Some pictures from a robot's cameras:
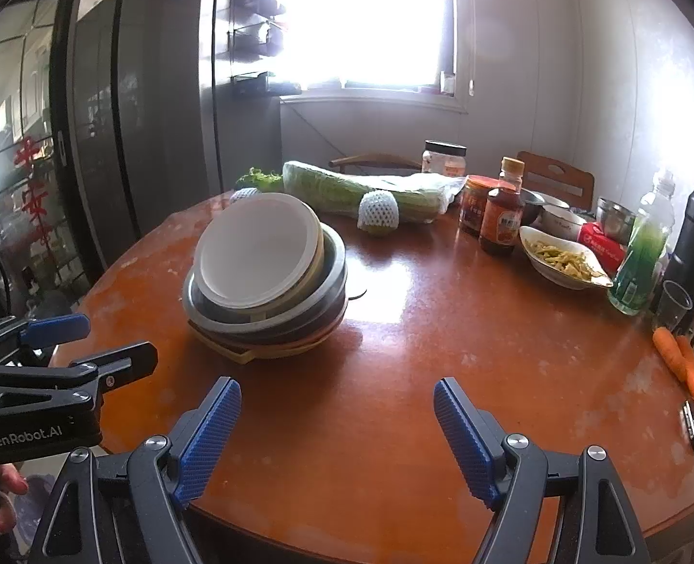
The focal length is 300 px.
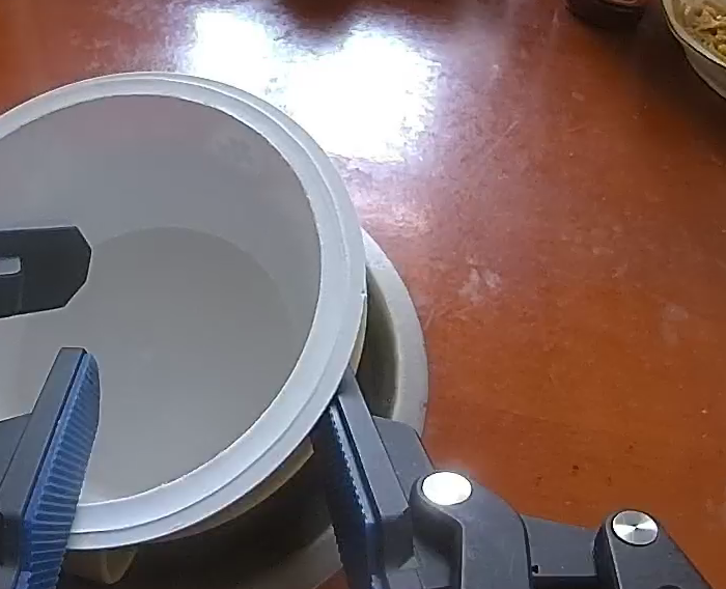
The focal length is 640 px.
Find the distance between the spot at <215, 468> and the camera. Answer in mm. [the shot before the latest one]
153 millimeters
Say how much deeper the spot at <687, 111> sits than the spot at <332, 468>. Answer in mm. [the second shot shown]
227 millimeters
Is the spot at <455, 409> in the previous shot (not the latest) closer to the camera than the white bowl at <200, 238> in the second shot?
Yes
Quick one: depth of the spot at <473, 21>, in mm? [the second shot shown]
356 millimeters
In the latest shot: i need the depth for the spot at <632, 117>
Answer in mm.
314 millimeters
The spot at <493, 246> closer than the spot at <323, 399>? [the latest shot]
No
